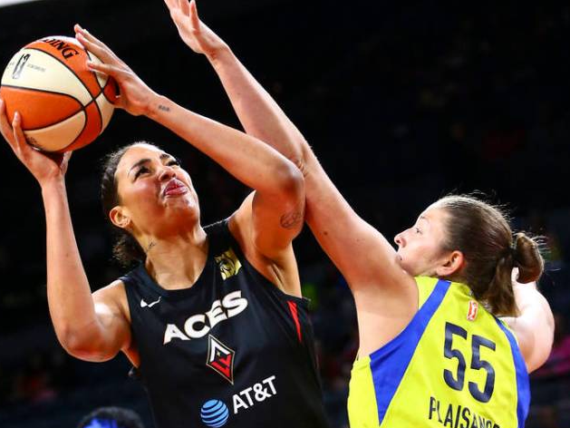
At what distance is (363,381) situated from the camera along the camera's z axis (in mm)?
3185

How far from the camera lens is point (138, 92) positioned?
3.50 metres

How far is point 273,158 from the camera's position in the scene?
336cm

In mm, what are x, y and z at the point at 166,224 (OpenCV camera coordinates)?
(-380, 34, 3851)

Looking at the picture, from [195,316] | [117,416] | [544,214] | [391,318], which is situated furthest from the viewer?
[544,214]

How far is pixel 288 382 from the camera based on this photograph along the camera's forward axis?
365 cm

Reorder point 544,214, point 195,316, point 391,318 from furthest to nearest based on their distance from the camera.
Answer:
point 544,214, point 195,316, point 391,318

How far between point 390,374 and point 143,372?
957 mm

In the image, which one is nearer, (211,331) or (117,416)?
(211,331)

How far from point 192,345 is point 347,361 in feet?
31.0

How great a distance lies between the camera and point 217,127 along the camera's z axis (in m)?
3.41

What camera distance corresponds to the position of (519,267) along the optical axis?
356 cm

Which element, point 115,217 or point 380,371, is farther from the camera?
point 115,217

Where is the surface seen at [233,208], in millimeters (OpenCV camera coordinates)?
(-650, -74, 15112)

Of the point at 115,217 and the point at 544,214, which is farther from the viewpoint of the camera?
the point at 544,214

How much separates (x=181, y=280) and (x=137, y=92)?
66 cm

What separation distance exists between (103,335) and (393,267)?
984 mm

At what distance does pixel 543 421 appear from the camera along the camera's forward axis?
1039cm

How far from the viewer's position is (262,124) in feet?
11.5

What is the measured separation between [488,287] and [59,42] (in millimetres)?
1526

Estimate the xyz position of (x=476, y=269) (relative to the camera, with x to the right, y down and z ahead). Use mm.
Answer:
(547, 159, 3414)

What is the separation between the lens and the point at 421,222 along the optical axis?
135 inches

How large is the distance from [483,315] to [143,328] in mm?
1087
